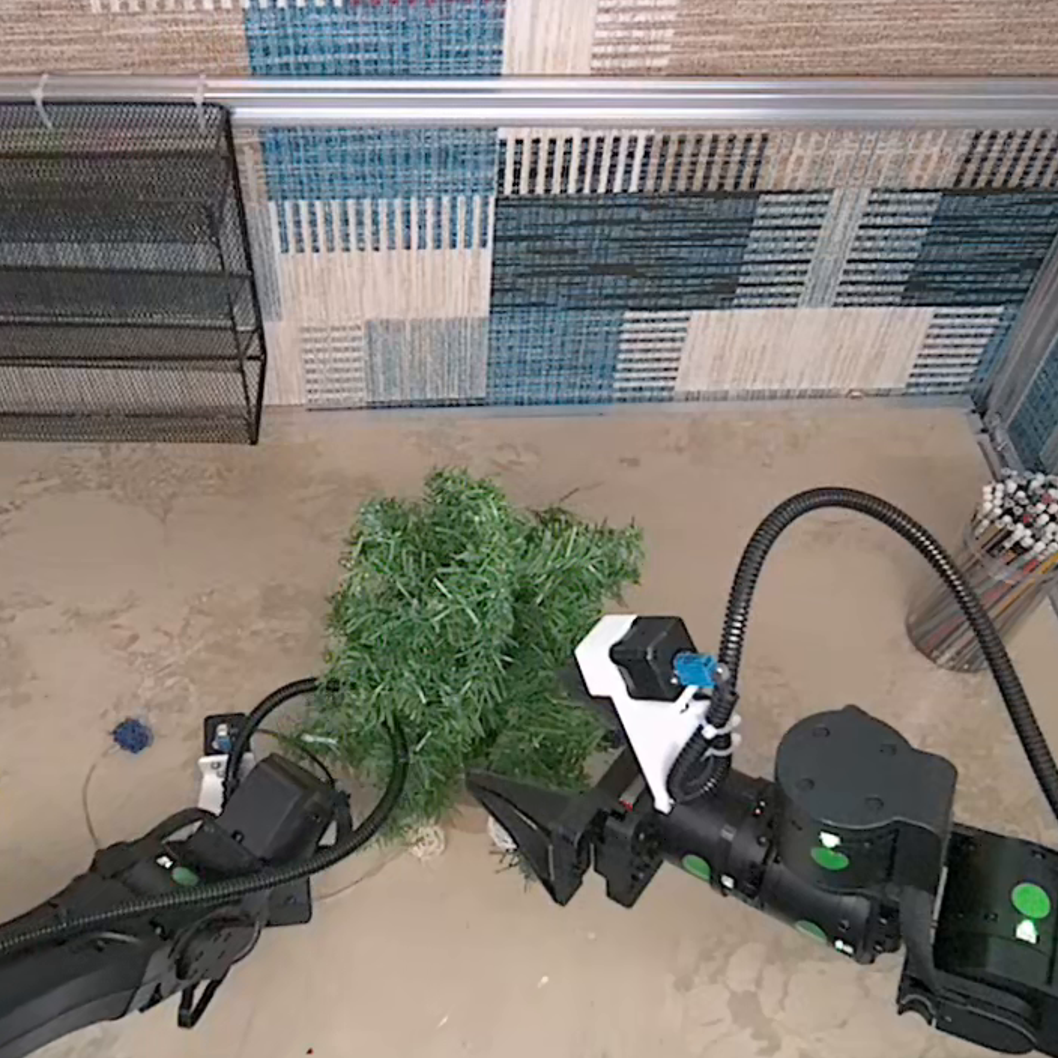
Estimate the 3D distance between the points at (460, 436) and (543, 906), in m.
0.702
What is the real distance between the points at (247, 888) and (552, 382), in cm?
74.0
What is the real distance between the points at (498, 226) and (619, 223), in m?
0.118
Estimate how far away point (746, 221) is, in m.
1.105
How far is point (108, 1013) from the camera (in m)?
0.574
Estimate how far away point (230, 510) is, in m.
1.163
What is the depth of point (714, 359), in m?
1.238
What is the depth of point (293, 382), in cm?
124.4
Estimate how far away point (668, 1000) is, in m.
0.850
